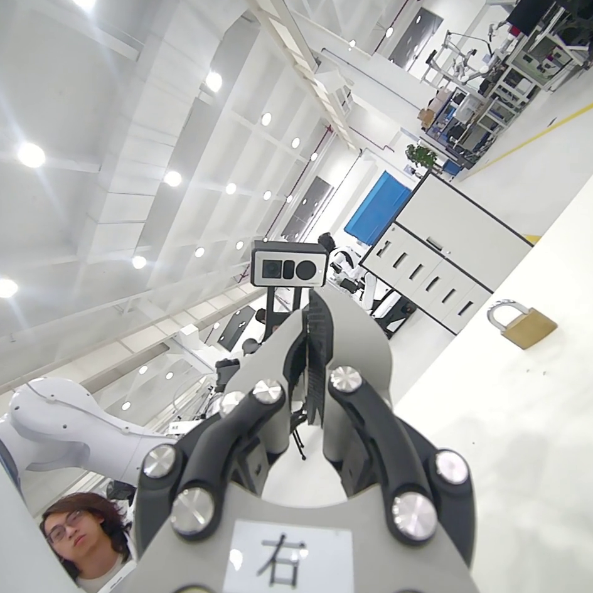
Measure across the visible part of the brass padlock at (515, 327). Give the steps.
True size ≈ 3.9 cm
Endpoints: (508, 339), (529, 308)
Size in pixels = √((529 - 508)² + (339 - 308)²) = 37 px
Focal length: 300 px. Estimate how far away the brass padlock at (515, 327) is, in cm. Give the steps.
Depth = focal length · true size / size in pixels = 300 · 3.9 / 37 = 31.6 cm
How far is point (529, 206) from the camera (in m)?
2.36
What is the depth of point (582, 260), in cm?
32.7
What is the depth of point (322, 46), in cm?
422.5
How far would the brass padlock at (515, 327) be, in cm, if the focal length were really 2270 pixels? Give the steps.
Depth = focal length · true size / size in pixels = 2270 · 3.9 / 37 = 239.3 cm
